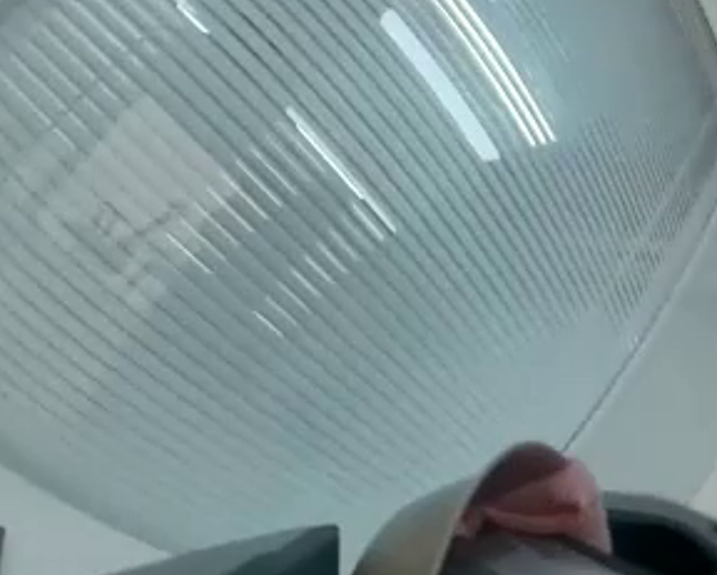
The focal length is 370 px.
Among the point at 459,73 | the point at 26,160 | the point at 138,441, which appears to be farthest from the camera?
the point at 459,73

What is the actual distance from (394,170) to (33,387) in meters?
0.48

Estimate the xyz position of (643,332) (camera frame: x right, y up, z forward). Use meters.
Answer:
(0.588, -0.075, 0.664)

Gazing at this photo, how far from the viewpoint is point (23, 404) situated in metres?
0.32

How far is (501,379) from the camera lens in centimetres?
54.1

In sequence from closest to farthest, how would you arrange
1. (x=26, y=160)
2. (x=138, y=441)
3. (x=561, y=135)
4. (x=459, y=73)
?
(x=26, y=160), (x=138, y=441), (x=459, y=73), (x=561, y=135)

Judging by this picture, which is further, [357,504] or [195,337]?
[357,504]

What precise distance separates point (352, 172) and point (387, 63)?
0.14m

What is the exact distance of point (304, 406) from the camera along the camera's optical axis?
1.434 ft

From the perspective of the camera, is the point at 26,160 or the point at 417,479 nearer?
the point at 26,160

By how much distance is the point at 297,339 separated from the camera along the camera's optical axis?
0.43m

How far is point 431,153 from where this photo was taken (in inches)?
18.16

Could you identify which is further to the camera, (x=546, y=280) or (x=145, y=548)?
(x=546, y=280)

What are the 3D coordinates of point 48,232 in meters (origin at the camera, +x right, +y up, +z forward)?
(-0.315, 0.066, 0.324)

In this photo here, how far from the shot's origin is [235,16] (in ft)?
1.19

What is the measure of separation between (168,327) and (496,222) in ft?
1.43

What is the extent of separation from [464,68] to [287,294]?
0.37 m

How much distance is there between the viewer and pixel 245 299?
1.326 feet

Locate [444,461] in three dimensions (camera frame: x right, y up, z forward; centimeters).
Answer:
(13.1, -26.1, 51.8)

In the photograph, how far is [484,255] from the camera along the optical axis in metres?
0.51

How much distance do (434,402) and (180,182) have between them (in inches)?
16.47

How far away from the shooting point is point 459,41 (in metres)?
0.46

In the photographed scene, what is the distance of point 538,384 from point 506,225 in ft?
0.88
